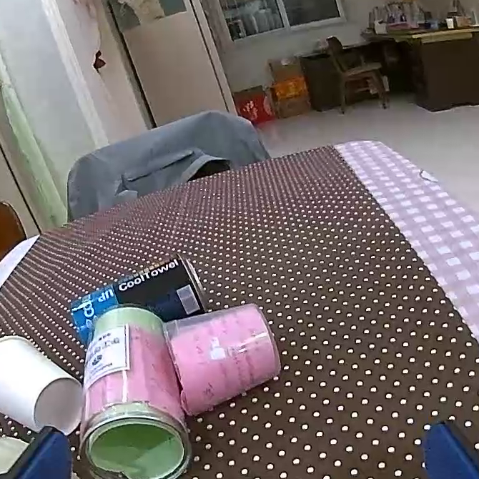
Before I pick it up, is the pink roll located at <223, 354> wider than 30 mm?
Yes.
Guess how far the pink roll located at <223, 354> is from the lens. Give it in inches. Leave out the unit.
11.1
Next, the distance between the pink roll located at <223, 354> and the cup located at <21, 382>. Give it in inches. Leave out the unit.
6.5
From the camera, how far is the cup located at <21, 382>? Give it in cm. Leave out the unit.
30.7
